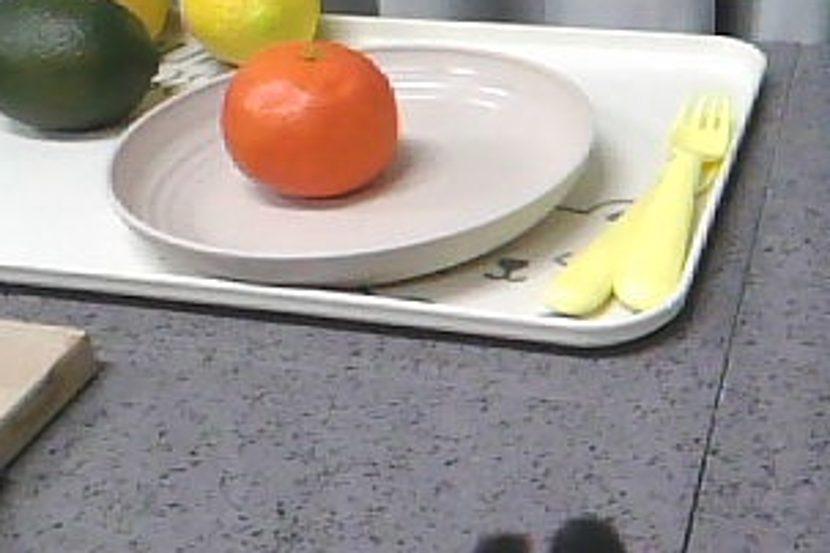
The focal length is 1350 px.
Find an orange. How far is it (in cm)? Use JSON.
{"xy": [310, 108], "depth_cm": 52.2}
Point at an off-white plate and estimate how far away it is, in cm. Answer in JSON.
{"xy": [494, 127], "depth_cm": 61.0}
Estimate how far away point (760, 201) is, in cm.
54.4
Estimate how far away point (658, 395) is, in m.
0.43
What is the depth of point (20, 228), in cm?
55.4
